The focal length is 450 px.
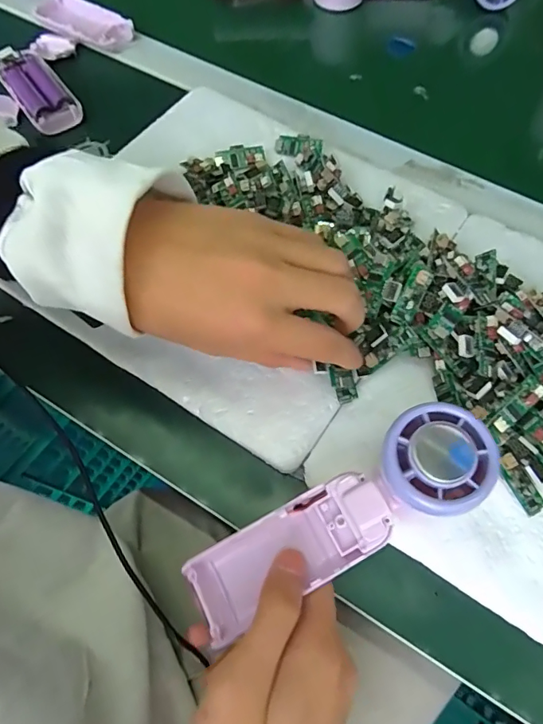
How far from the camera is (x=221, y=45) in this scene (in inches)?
20.84

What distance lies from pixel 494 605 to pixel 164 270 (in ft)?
0.804

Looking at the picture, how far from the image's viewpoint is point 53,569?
311 mm

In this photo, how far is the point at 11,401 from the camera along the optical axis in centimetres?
69.6

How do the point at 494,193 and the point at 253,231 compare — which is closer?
the point at 253,231

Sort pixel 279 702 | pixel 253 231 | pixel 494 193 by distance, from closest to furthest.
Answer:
pixel 279 702 → pixel 253 231 → pixel 494 193

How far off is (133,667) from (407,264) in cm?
31.9

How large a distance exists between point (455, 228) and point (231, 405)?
0.713ft

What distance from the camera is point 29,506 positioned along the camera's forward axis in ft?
1.010

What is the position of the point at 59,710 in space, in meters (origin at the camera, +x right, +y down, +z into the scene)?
(-0.111, 0.185, 0.244)

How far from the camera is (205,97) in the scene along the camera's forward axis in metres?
0.422

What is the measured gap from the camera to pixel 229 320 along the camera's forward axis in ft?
0.704

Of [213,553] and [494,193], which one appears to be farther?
[494,193]

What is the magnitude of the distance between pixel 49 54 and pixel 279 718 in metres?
0.576

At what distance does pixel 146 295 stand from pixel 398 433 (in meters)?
0.138

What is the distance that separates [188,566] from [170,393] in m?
0.111

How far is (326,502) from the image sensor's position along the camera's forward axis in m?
0.238

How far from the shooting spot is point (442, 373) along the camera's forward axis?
278 millimetres

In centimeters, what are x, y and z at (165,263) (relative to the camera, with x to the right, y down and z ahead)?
(-4.7, -4.4, 21.6)

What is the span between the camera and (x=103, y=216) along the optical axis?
0.671 feet

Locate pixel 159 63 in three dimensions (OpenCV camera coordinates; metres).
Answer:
(-0.106, -0.292, 0.478)

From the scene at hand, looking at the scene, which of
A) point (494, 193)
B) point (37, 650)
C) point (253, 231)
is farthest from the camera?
point (494, 193)

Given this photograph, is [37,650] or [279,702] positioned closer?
[279,702]
